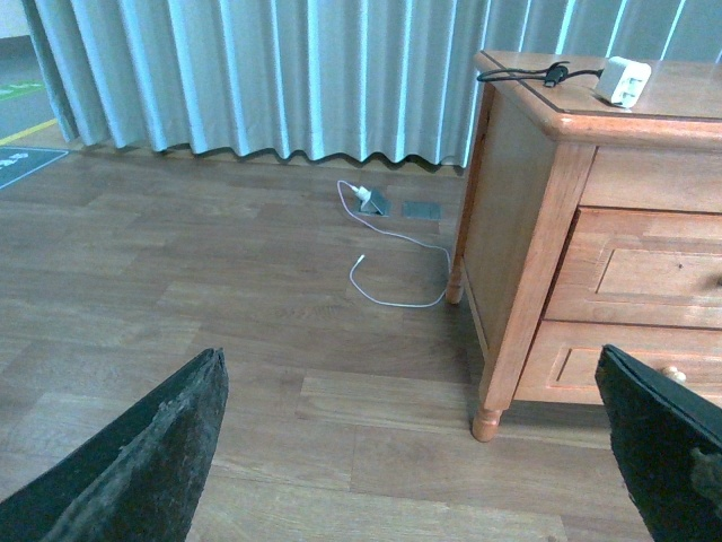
Input: Looking at this photo, what's the depth of point x=504, y=255 in cm? Tell me briefly.
Output: Measured from the camera, point x=504, y=255 is 64.2 cm away.
Input: Find the distance between point x=465, y=384 and the camera. Use cm. Tell me briefly.
Output: From where the picture was taken, point x=465, y=384 is about 82.6 cm away.
Input: Would you say point x=379, y=304 is behind point x=269, y=164, depth-wise, from the camera's view? True or false?
Output: False
Input: What's the camera depth reading for point x=379, y=293 in cm? Tell me briefly.
Output: Seen from the camera, point x=379, y=293 lies at a depth of 105.8 cm.
Input: Give the depth of point x=359, y=155 relative to the camera. Use cm. Tell me briefly.
Output: The depth of point x=359, y=155 is 171.2 cm.
Input: What depth would a depth sensor at the camera report for point x=377, y=428 in cm? Tell me briefly.
Output: Point x=377, y=428 is at a depth of 73.8 cm.
Input: Tell me the distance between point x=379, y=293 and point x=504, y=255. Use cm. Tell me briefly.
Output: The real-world distance between point x=379, y=293 and point x=504, y=255 is approximately 45.2 cm.
